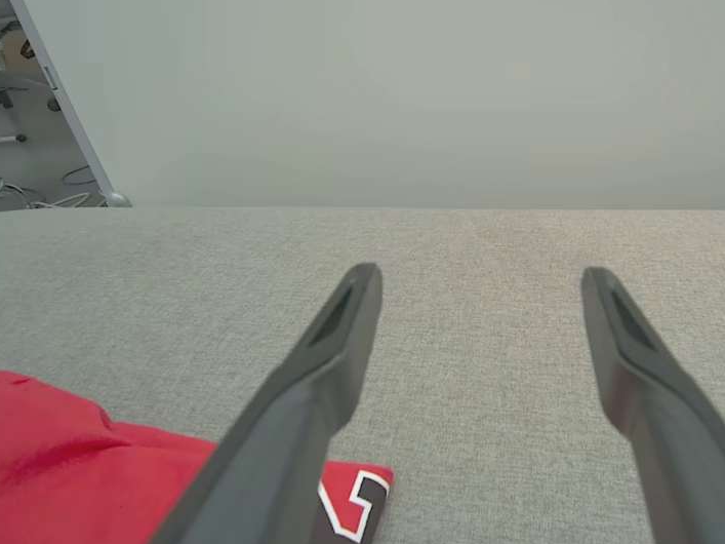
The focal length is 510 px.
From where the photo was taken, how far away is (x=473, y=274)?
0.35m

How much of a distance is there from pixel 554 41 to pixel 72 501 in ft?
1.81

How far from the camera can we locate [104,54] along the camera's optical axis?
780 millimetres

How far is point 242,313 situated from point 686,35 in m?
0.50

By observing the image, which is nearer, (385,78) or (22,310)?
(22,310)

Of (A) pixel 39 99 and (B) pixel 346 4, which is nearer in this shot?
(B) pixel 346 4

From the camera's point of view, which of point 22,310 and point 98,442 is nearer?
point 98,442

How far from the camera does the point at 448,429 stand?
0.25 m

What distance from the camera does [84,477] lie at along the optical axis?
0.819ft

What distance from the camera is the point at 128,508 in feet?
0.76

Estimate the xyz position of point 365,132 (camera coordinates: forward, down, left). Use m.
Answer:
(0.682, -0.188, -0.004)

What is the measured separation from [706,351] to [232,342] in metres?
0.28

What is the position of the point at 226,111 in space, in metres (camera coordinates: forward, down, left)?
(0.753, -0.230, 0.191)

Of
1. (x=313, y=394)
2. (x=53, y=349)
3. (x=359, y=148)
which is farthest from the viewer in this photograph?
(x=359, y=148)

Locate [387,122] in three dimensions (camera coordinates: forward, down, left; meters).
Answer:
(0.659, -0.196, -0.032)

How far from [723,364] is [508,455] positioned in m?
0.13

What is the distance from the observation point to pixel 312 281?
380mm

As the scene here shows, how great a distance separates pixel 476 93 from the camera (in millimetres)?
584

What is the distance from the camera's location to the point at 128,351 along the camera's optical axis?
35.3 cm

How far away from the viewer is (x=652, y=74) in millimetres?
487

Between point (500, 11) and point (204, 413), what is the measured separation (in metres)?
0.48

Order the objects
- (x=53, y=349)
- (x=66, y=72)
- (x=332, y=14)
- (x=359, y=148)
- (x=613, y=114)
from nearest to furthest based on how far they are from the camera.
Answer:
(x=53, y=349)
(x=613, y=114)
(x=332, y=14)
(x=359, y=148)
(x=66, y=72)

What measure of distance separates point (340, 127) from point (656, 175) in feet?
1.36
